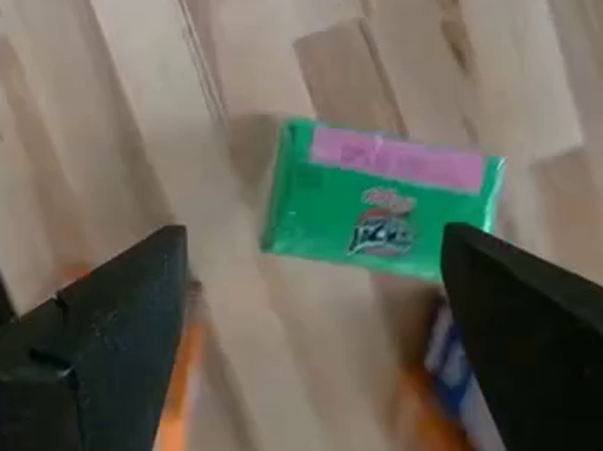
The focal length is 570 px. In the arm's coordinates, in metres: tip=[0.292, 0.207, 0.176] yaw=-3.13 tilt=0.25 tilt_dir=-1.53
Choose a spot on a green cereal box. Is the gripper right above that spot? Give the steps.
Green cereal box: pixel (371, 189)
Spot straight below the gripper: (305, 186)
Gap right in the picture ≈ 0.020 m
Gap up in the picture ≈ -0.001 m
Picture right, in the arm's axes = (cos(yaw), sin(yaw)) = (cos(-3.13), sin(-3.13)) = (-1.000, -0.012)
Picture up, in the arm's axes = (-sin(yaw), cos(yaw)) = (0.012, -1.000)
Move = gap right × picture right + gap up × picture up = 0.020 × (-1.000, -0.012) + (-0.001) × (0.012, -1.000) = (-0.020, 0.001) m
Target = tip + move = (0.292, 0.207) + (-0.020, 0.001) = (0.272, 0.208) m
Length of the move = √((-0.020)² + 0.001²) = 0.02002 m
Lined up (within 0.02 m)? 0.02002 ≥ 0.02, so no
